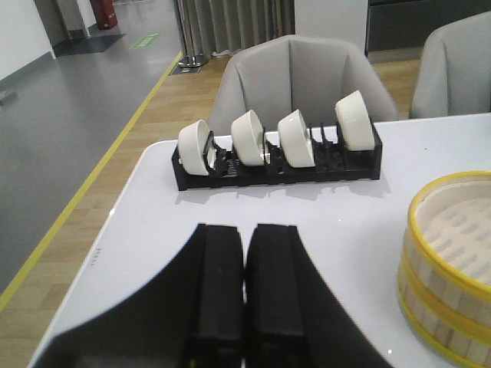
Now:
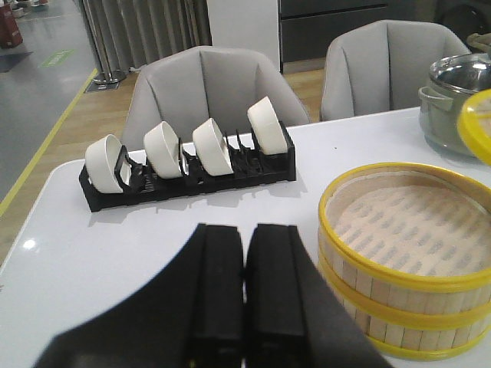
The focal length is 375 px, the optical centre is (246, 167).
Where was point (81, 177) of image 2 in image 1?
[173, 157]
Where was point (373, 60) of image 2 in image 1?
[476, 55]
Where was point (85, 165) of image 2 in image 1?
[177, 147]
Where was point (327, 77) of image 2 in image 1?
[422, 72]
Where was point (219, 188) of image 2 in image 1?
[299, 180]
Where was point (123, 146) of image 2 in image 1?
[211, 132]
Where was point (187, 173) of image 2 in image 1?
[269, 162]
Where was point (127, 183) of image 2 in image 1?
[212, 167]
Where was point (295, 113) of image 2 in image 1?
[383, 108]
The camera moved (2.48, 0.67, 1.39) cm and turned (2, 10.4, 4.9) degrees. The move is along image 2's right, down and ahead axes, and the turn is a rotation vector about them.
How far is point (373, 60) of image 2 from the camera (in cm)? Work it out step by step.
In image 1: (476, 55)
Lens distortion: small
Corrected for the turn = (476, 55) rotated by (-2, -10.4, -4.9) degrees = (381, 63)
Disparity in x = 381 - 373 = 8 px, too small to triangulate
Estimated depth: about 108.9 cm
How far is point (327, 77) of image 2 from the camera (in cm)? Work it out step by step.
In image 1: (422, 72)
Lens distortion: small
Corrected for the turn = (422, 72) rotated by (-2, -10.4, -4.9) degrees = (336, 80)
Disparity in x = 336 - 327 = 9 px, too small to triangulate
Estimated depth: about 105.0 cm
